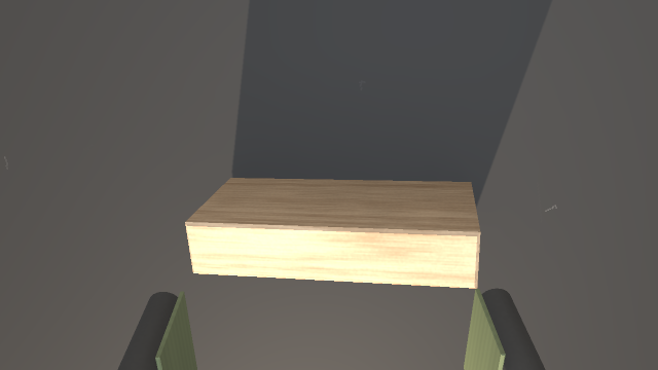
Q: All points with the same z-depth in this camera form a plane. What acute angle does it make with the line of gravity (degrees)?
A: about 67°
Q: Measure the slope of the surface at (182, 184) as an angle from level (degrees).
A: about 0°
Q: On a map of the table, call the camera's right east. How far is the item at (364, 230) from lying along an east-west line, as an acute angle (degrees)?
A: about 3°
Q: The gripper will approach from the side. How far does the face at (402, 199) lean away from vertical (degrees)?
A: about 0°
